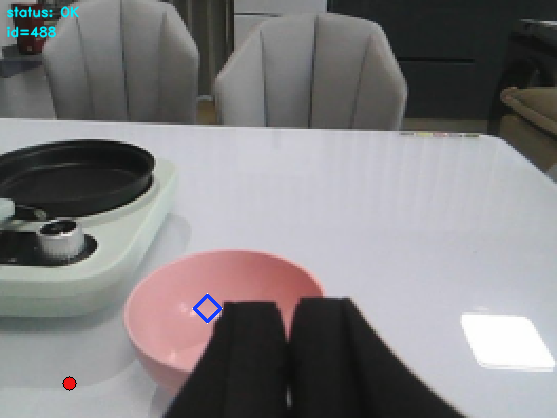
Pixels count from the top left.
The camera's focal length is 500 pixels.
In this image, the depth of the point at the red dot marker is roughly 34.6 cm.
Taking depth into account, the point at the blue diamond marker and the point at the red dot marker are 10.4 cm apart.
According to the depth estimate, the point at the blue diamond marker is 37.8 cm from the camera.
